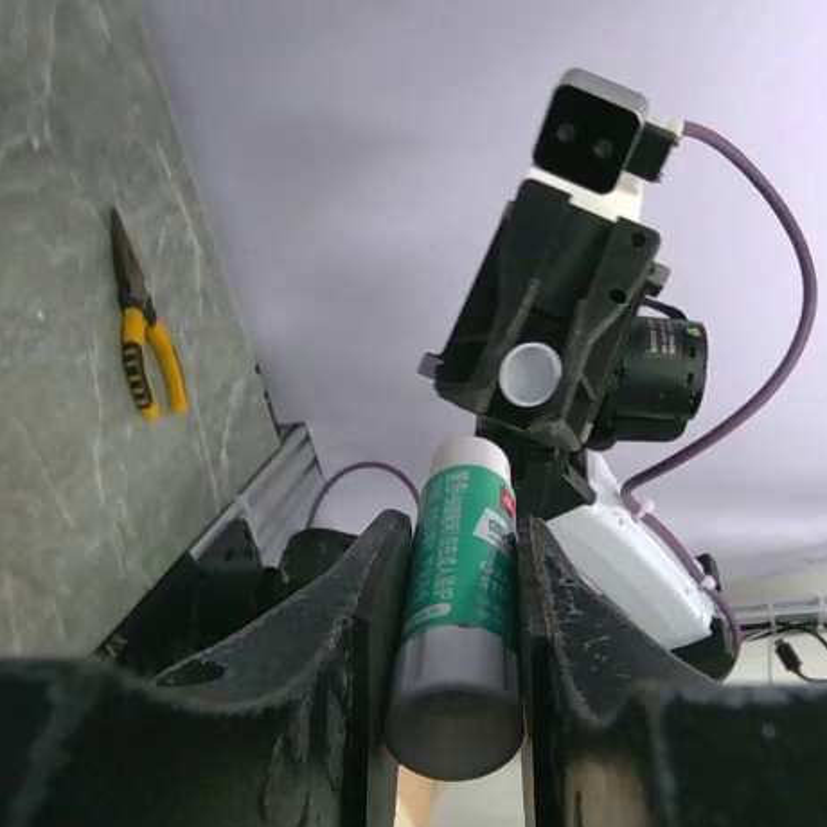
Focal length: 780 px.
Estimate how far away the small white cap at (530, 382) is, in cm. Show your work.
Actual size ≈ 2.6 cm
Endpoints: (530, 342), (530, 407)
Size in the image = 407 - 342 = 65 px
Depth = focal length * actual size / size in the image = 780 * 2.6 / 65 = 31.2 cm
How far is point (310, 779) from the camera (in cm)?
6.9
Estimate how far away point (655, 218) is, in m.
0.750
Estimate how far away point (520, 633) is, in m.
0.117
